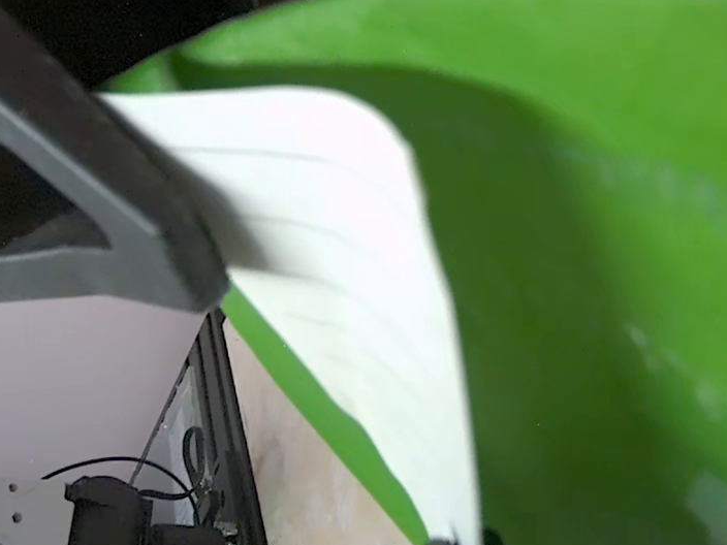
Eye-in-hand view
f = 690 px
Operator: What's the distance from my viewpoint to point 8,361? Round it.
Robot: Roughly 81 cm.
Operator: From the camera's point of view, how much farther is point 132,404 than point 196,298? Round it.
Robot: Roughly 77 cm.
Operator: please estimate depth for point 135,404
Round it.
Robot: Roughly 88 cm.
Operator: farther from camera: point 540,540 or point 87,366?
Robot: Point 87,366.
Operator: Is point 240,489 in excess of 110 cm from the lens? Return a boolean.
Robot: False
Operator: How much is the distance from point 196,298 to point 135,404? Round it.
Robot: Roughly 82 cm.
